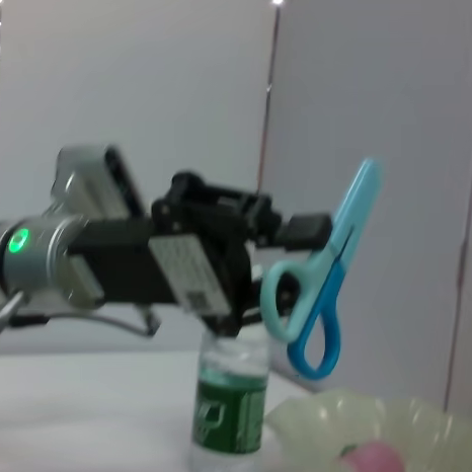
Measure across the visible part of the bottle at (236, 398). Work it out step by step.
Physical size ≈ 5.5 cm
Endpoints: (196, 396), (264, 401)
Apparent size = √((264 − 196)² + (401 − 396)²) = 68 px
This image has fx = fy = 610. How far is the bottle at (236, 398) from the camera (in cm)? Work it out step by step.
Depth = focal length × physical size ÷ apparent size = 610 × 5.5 ÷ 68 = 49.3 cm
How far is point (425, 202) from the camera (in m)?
0.641
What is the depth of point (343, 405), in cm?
57.6
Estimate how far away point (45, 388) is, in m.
0.705
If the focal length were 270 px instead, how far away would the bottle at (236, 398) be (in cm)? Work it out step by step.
Depth = focal length × physical size ÷ apparent size = 270 × 5.5 ÷ 68 = 21.8 cm
